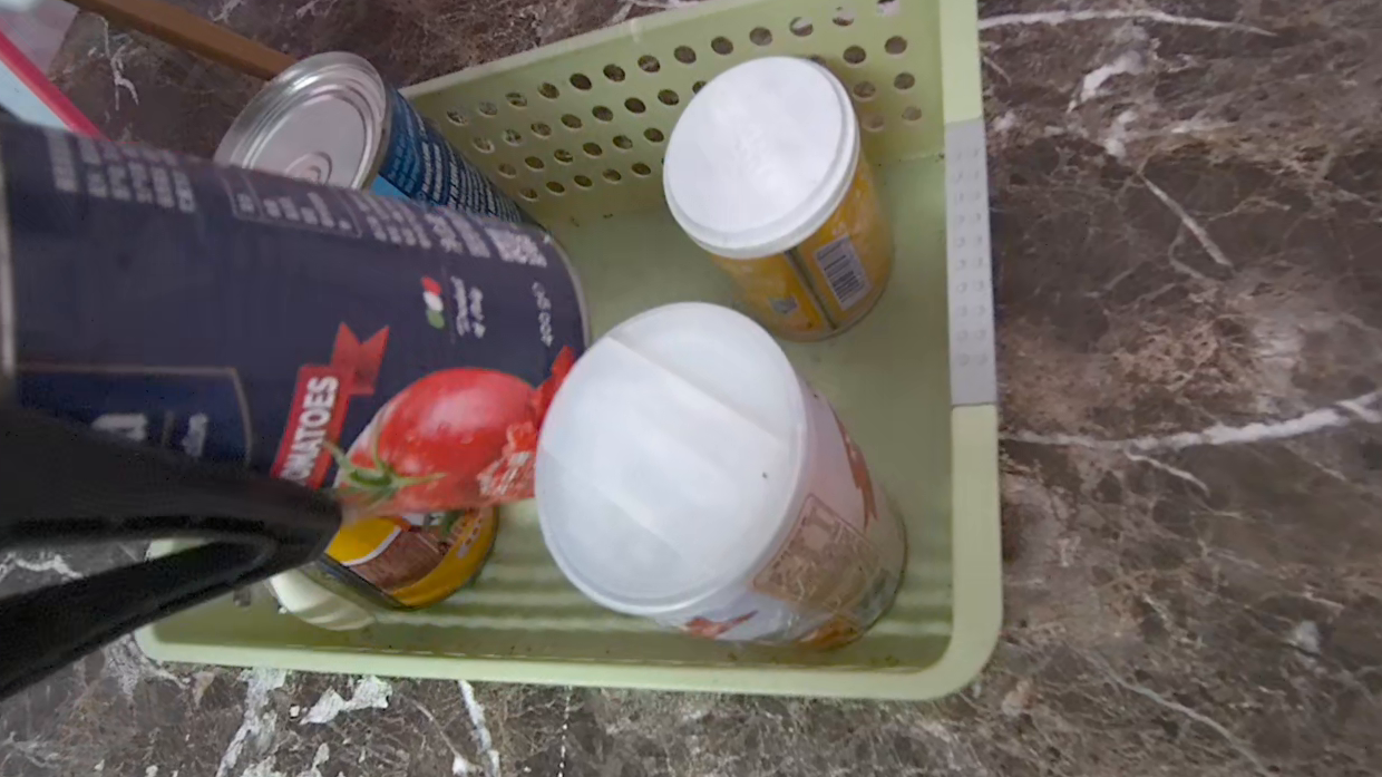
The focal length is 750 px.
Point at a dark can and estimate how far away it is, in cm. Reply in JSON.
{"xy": [329, 336], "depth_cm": 14.8}
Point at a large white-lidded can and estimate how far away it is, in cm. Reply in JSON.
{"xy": [722, 522], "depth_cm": 15.4}
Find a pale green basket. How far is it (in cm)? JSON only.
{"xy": [558, 117], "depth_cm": 30.4}
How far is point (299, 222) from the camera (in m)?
0.149
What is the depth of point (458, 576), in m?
0.305
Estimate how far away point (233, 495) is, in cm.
13.6
